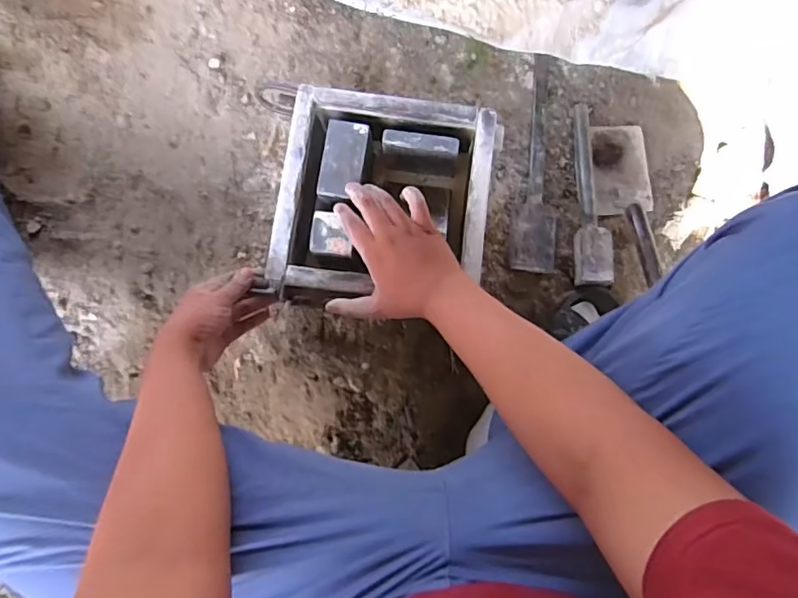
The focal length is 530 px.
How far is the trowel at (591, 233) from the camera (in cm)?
73.3
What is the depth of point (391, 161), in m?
0.609
